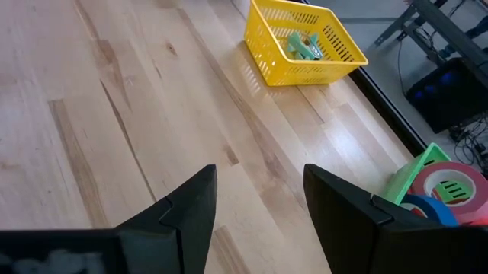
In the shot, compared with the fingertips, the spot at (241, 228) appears lower.
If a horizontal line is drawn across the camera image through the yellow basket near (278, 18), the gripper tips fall below it.
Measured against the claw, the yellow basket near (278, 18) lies right.
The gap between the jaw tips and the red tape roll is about 25.4cm.
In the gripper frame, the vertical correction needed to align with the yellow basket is 8.8cm up.
